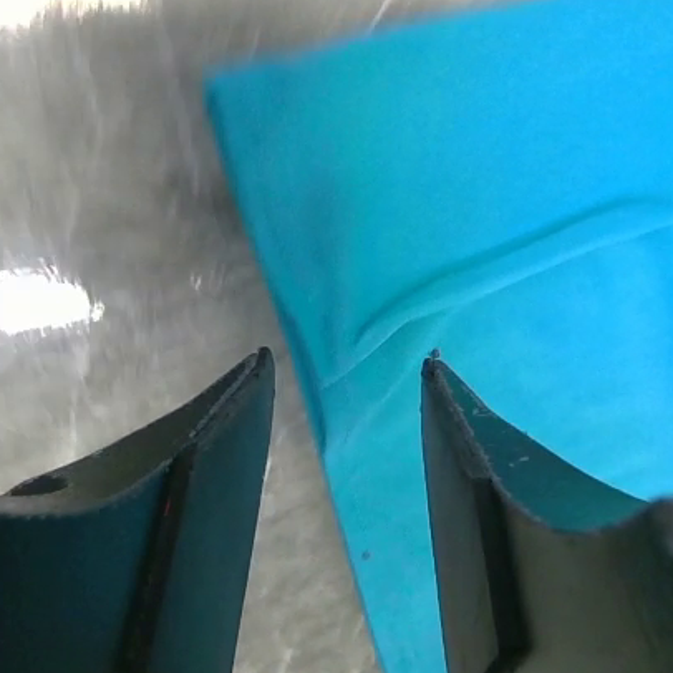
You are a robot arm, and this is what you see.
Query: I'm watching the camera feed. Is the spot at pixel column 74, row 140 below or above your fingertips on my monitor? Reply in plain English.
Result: The spot at pixel column 74, row 140 appears above the fingertips in the photo.
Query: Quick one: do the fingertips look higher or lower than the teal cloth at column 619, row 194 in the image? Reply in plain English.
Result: In the image, the fingertips appear lower than the teal cloth at column 619, row 194.
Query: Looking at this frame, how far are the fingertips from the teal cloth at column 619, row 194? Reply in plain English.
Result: Distance from the claw tips to the teal cloth at column 619, row 194 is estimated at 16.1 cm.
